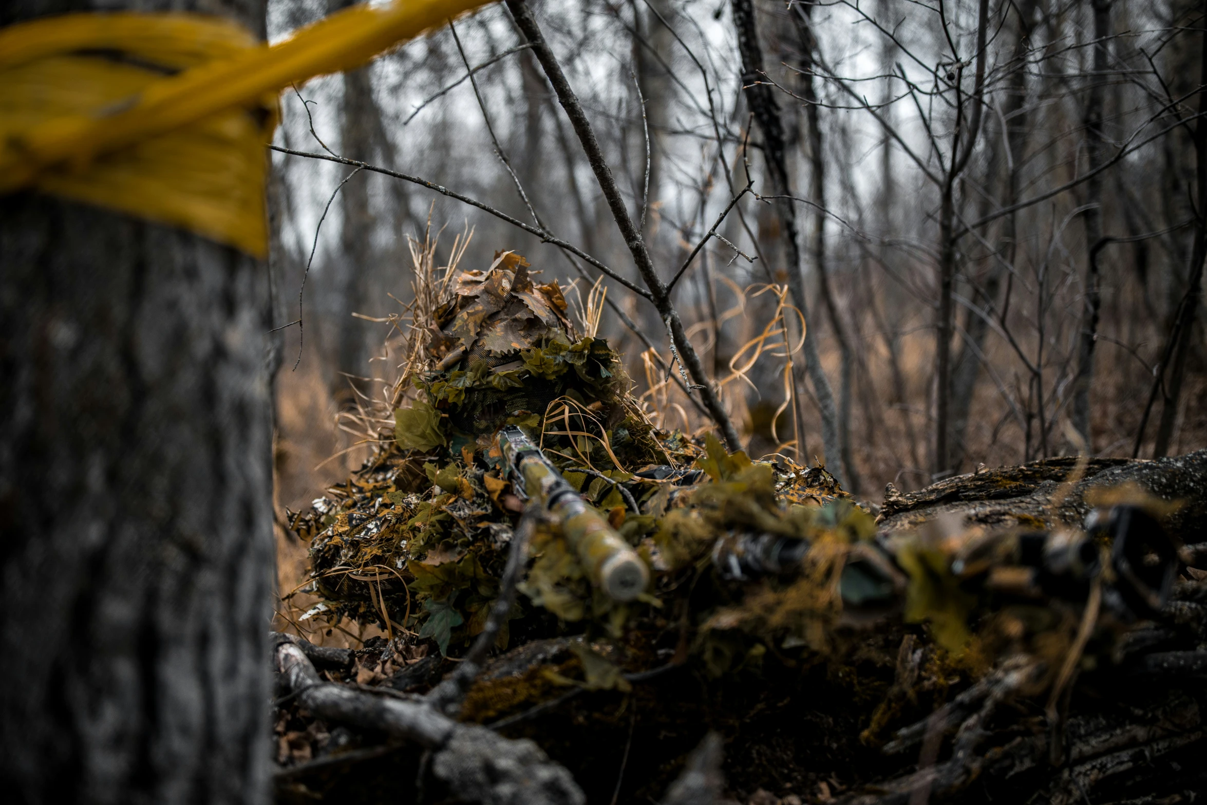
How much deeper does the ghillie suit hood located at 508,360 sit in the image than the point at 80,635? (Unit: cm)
Approximately 81 cm
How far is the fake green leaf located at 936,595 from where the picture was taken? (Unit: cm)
Approximately 82 cm
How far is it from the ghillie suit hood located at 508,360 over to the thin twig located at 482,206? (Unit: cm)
Approximately 29 cm
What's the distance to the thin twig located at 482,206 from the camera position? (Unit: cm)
Approximately 132 cm
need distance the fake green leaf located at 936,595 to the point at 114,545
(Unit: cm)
Approximately 75 cm
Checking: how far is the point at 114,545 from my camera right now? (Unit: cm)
Approximately 68 cm
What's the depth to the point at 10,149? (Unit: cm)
Approximately 65 cm
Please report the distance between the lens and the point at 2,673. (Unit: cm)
Approximately 67 cm
